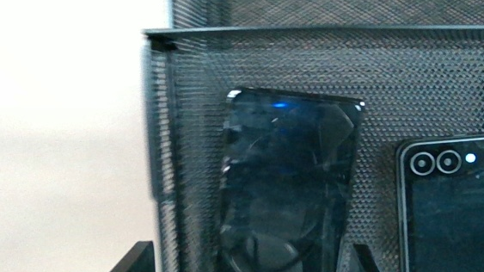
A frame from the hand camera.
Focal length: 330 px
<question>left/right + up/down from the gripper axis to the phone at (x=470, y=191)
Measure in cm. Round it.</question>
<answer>11 right, then 3 up</answer>
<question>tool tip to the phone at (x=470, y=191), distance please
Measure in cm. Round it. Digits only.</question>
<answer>11</answer>
